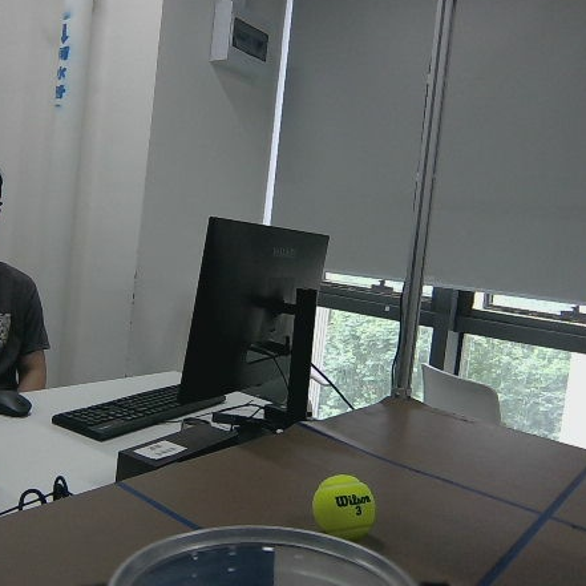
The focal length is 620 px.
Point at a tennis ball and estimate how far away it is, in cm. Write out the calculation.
Pixel: (342, 505)
Opposite edges: (314, 496), (375, 516)
Apparent span = sqrt((375 - 314)^2 + (516 - 496)^2) = 64 px
Physical span ≈ 6.7 cm
Distance from the camera = focal length * physical span / apparent span = 620 * 6.7 / 64 = 64.9 cm
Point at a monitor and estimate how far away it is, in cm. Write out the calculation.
Pixel: (250, 340)
Opposite edges: (245, 390), (272, 226)
Apparent span = sqrt((272 - 245)^2 + (390 - 226)^2) = 166 px
Physical span ≈ 31.6 cm
Distance from the camera = focal length * physical span / apparent span = 620 * 31.6 / 166 = 118.0 cm
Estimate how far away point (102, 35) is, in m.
2.442
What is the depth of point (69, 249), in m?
2.507
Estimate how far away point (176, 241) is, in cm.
247.9
